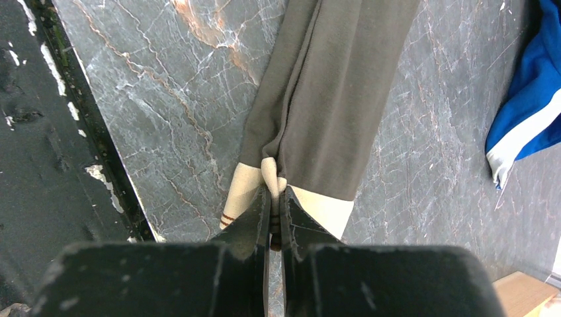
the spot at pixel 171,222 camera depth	13.8 centimetres
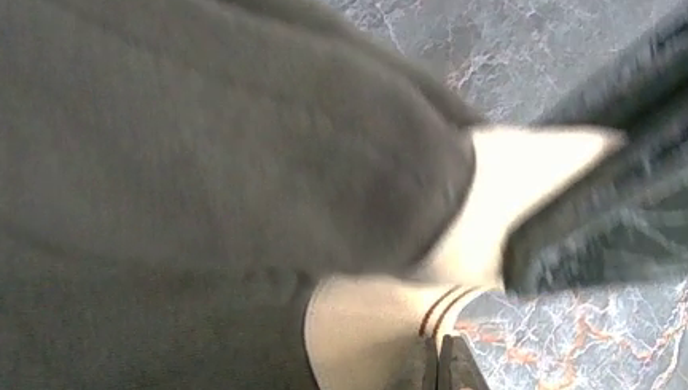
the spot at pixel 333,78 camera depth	15.9 centimetres
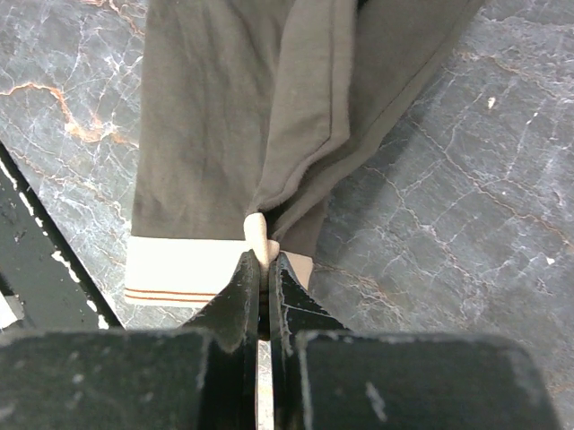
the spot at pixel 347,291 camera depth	19.6 centimetres
